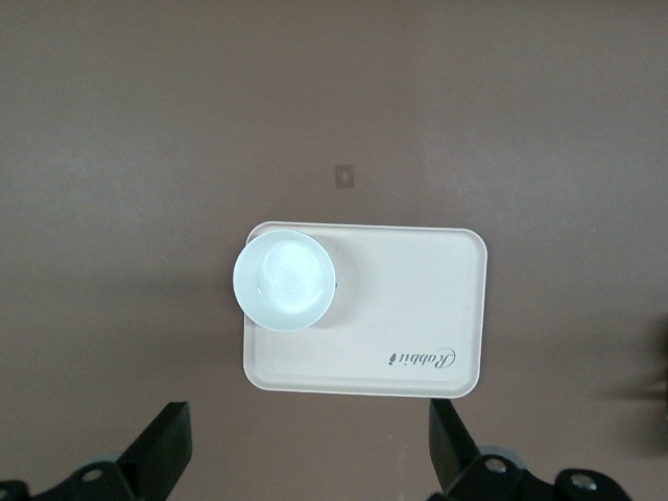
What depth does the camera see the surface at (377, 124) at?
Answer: About 0.508 metres
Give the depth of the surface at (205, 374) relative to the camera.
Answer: About 0.535 metres
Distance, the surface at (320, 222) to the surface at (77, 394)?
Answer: About 0.402 metres
